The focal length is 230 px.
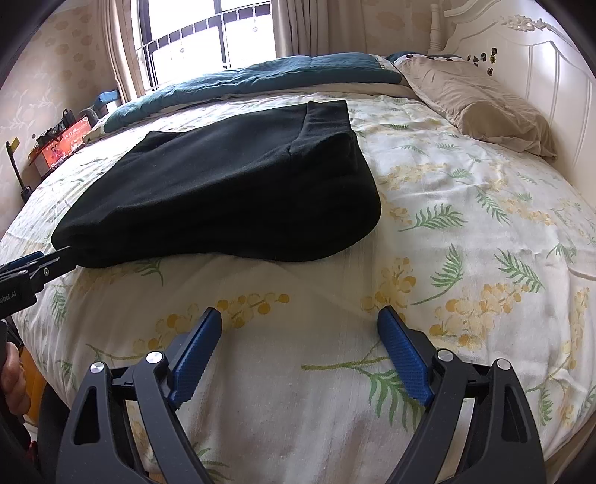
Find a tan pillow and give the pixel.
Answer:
[480, 112]

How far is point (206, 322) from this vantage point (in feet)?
0.311

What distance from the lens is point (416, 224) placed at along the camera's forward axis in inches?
6.36

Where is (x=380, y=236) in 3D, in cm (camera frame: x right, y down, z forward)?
(5.7, -1.0, 15.5)

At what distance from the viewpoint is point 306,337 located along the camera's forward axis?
11.0cm

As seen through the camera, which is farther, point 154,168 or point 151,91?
point 151,91

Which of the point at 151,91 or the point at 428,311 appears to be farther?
the point at 151,91

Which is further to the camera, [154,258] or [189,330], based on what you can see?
[154,258]

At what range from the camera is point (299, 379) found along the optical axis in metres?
0.096

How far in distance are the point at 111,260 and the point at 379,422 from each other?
22.0cm

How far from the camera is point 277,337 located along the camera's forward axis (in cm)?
11.1

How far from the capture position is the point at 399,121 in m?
0.353

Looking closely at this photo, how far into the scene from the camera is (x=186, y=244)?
0.145 meters

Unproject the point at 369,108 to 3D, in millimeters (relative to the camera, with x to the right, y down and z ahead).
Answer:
(157, -320, 428)

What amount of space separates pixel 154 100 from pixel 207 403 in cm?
102.1

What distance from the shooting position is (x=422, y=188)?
0.636 ft

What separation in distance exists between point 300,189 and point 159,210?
84 millimetres

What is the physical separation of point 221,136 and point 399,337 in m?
0.207
